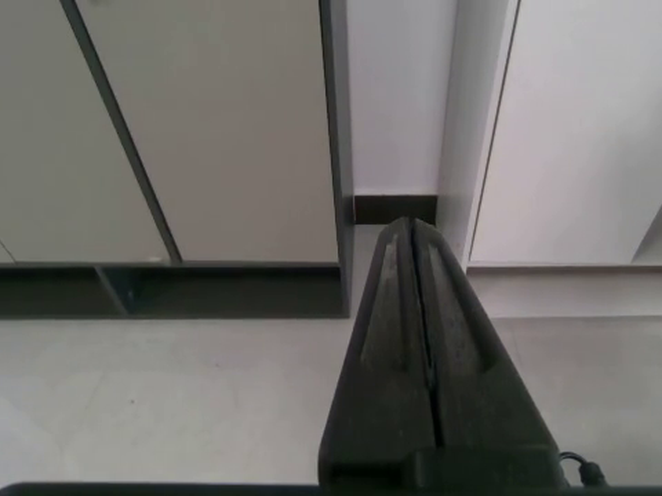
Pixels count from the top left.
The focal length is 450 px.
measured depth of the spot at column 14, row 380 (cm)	69
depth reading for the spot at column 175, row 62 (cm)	46
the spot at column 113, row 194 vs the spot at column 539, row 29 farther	spot at column 113, row 194
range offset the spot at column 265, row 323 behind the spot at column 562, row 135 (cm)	26
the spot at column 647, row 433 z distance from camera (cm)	56
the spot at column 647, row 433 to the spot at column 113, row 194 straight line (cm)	75
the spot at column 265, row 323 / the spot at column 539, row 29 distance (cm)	54
